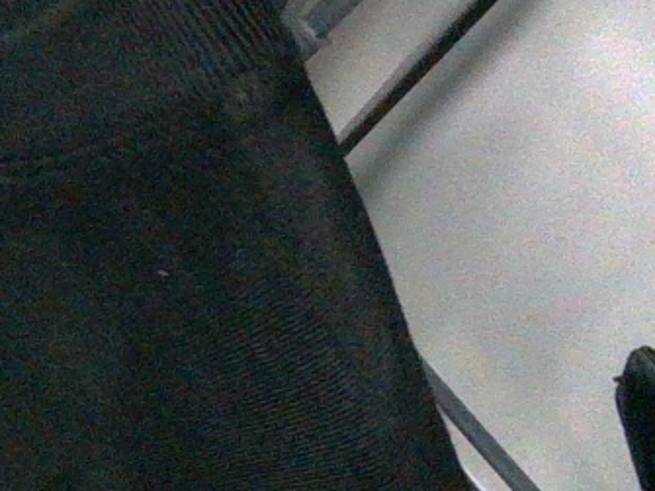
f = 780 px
How much reach is still needed along the approach axis to get level with the black T-shirt near (x=79, y=165) (millimetres)?

28 millimetres.

Gripper needs to face the black T-shirt near (x=79, y=165). What's the shift across and up/down (millimetres)?

Left 32 millimetres / up 15 millimetres.

